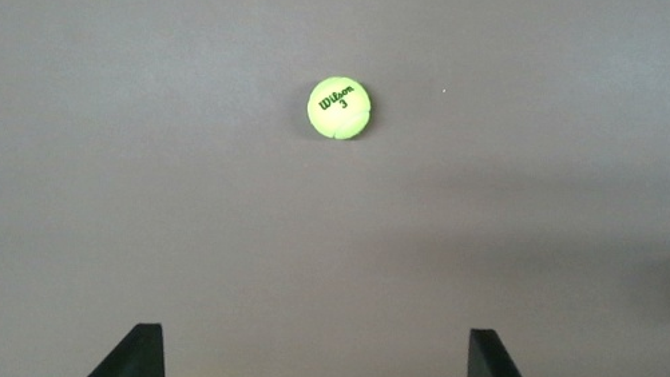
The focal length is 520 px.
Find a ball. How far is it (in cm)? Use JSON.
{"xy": [340, 106], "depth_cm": 54.7}
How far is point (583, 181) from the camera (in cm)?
60.6
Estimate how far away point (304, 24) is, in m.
0.601
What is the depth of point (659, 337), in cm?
61.9
